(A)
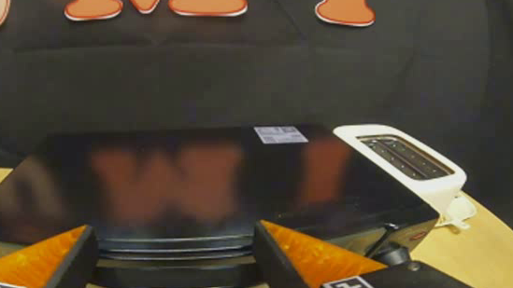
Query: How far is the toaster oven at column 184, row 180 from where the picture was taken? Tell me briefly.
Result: Looks like 23.8 centimeters.
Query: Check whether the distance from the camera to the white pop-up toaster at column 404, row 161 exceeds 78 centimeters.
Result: No.
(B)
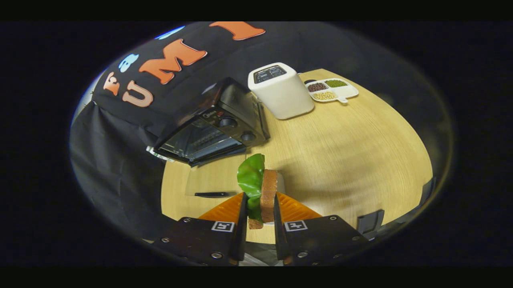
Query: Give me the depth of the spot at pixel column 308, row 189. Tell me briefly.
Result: About 25.1 centimeters.
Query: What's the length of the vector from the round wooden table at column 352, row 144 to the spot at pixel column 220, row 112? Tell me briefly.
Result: ~28.5 centimeters
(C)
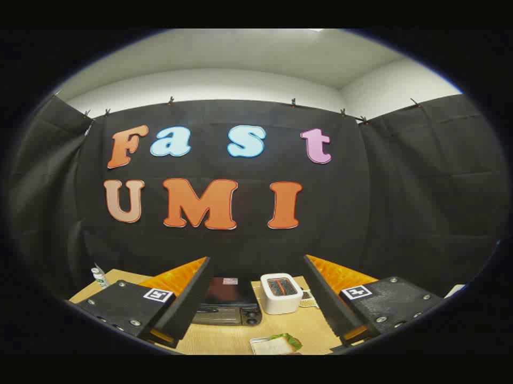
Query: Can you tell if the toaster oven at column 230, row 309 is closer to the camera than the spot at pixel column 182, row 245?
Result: Yes.
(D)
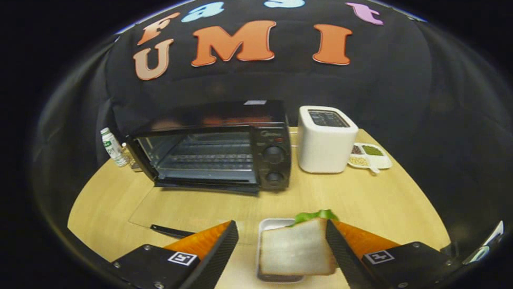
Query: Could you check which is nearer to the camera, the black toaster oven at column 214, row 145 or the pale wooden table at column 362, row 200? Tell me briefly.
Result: The pale wooden table is closer.
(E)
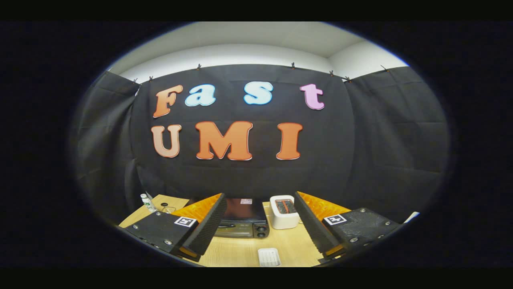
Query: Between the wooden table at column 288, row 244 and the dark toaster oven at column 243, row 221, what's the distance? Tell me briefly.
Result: My estimate is 24.3 centimeters.
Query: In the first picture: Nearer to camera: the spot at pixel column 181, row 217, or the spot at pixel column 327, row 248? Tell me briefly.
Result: The spot at pixel column 327, row 248, it seems.
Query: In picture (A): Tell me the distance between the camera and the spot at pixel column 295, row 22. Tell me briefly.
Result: The depth is 62.3 centimeters.
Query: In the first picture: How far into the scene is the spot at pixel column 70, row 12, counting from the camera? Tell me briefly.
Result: Looks like 49.7 centimeters.
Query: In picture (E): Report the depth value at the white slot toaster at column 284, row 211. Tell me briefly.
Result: Somewhere near 52.2 centimeters.
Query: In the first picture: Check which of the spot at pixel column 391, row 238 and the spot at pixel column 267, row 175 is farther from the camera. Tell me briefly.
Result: Farther: the spot at pixel column 267, row 175
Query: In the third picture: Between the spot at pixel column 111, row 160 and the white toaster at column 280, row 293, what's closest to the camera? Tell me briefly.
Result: The white toaster at column 280, row 293 is nearer.
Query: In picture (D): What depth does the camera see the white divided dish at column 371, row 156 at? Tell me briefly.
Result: I'd say 42.5 centimeters.
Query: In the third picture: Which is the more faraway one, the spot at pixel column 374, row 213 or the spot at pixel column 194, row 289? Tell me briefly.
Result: The spot at pixel column 374, row 213 lies farther out.
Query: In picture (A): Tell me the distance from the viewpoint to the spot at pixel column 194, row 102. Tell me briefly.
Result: Estimated at 65.3 centimeters.
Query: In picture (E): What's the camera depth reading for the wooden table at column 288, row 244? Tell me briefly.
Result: The depth is 41.1 centimeters.
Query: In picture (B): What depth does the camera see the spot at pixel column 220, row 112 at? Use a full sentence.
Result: The camera is 23.1 centimeters from the spot at pixel column 220, row 112.
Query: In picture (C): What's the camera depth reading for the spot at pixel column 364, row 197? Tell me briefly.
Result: Looks like 98.2 centimeters.
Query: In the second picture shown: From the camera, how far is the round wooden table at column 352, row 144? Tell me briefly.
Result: About 23.4 centimeters from the camera.
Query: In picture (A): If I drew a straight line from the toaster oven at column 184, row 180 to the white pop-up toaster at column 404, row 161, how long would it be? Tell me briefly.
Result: Somewhere around 30.4 centimeters.
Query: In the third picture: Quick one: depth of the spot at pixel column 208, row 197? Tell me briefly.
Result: It's roughly 84.1 centimeters from the lens.
